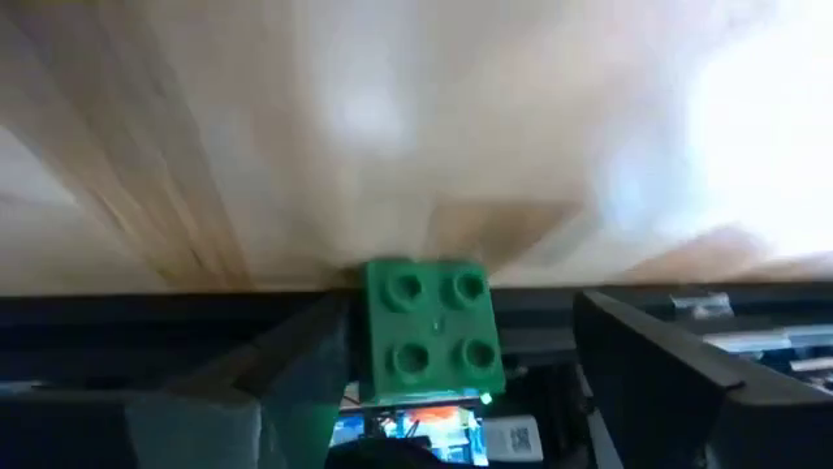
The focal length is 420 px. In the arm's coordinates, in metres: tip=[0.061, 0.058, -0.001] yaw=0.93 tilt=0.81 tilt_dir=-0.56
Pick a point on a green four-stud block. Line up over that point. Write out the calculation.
Green four-stud block: pixel (430, 331)
Where the gripper would land: (458, 273)
Error right in the picture ≈ -0.010 m
Error up in the picture ≈ 0.011 m, after correcting for the viewing angle (in raw pixels, the point is below the landing spot)
Picture right, in the arm's axes = (cos(yaw), sin(yaw)) = (cos(0.93), sin(0.93)) = (0.598, 0.802)
Picture up, in the arm's axes = (-sin(yaw), cos(yaw)) = (-0.802, 0.598)
Move = error right * picture right + error up * picture up = -0.010 * (0.598, 0.802) + 0.011 * (-0.802, 0.598) = (-0.015, -0.001) m
Target = tip + move = (0.061, 0.058) + (-0.015, -0.001) = (0.046, 0.057) m
Length of the move = sqrt((-0.015)^2 + (-0.001)^2) = 0.015 m
Lined up before moving (within 0.02 m)? 0.015 < 0.02, so yes
